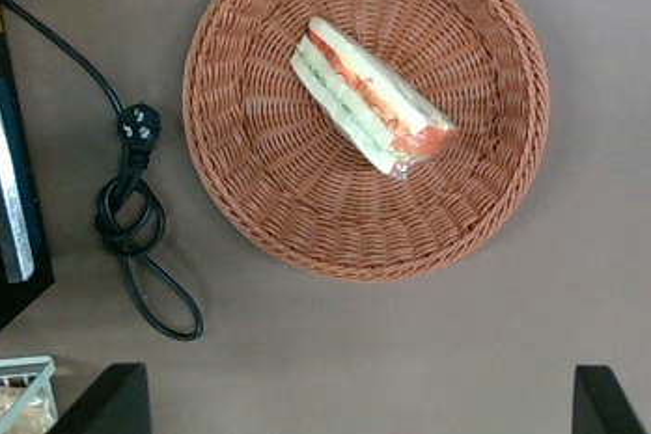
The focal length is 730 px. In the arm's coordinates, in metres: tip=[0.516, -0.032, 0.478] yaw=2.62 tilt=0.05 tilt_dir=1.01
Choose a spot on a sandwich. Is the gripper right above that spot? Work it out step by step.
Sandwich: pixel (368, 97)
Going straight down, the gripper lands at: (401, 108)
Offset right in the picture ≈ -0.024 m
Offset up in the picture ≈ 0.004 m
Picture right, in the arm's axes = (cos(yaw), sin(yaw)) = (cos(2.62), sin(2.62)) = (-0.867, 0.498)
Picture up, in the arm's axes = (-sin(yaw), cos(yaw)) = (-0.498, -0.867)
Move = offset right * picture right + offset up * picture up = -0.024 * (-0.867, 0.498) + 0.004 * (-0.498, -0.867) = (0.019, -0.015) m
New position = tip + move = (0.516, -0.032) + (0.019, -0.015) = (0.535, -0.047) m
Length of the move = sqrt(0.019^2 + (-0.015)^2) = 0.024 m
Lined up (within 0.02 m)? 0.024 >= 0.02, so no
